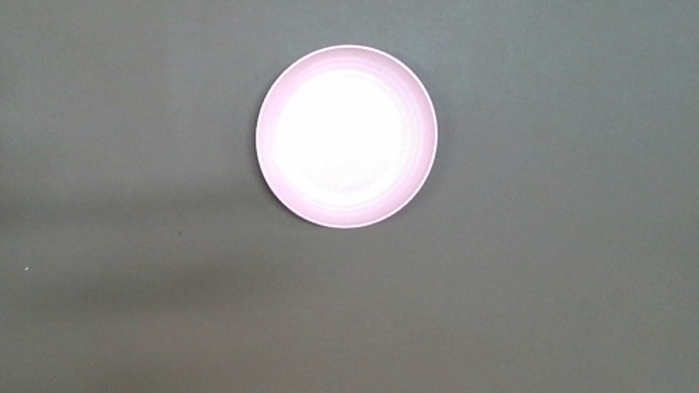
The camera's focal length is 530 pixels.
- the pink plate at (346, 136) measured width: 19.8 cm
